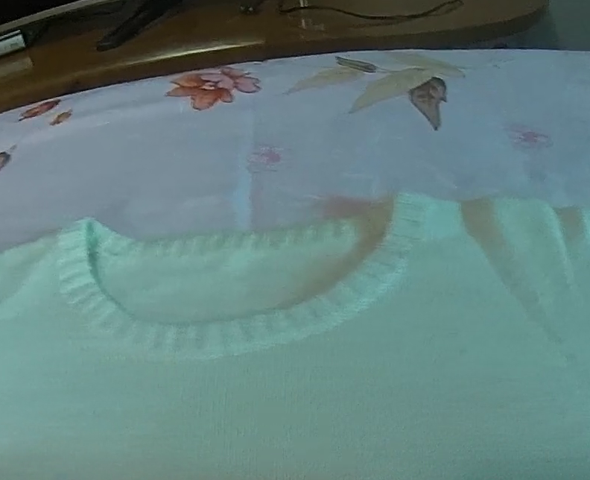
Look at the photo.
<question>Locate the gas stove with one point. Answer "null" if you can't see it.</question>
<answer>null</answer>
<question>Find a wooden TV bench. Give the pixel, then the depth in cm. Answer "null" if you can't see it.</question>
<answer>[270, 27], 73.0 centimetres</answer>
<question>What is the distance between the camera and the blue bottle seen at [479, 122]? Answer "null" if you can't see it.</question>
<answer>null</answer>
